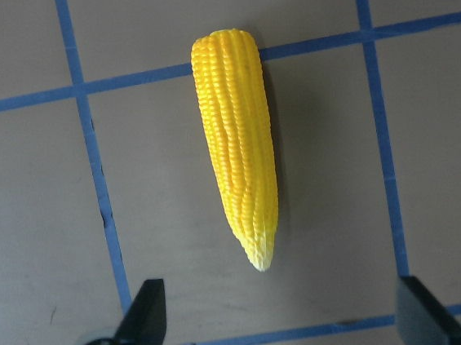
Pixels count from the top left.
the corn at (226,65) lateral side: left
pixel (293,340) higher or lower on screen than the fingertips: lower
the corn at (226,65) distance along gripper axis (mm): 119
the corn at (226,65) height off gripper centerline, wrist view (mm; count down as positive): -106
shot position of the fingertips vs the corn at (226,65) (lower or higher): lower
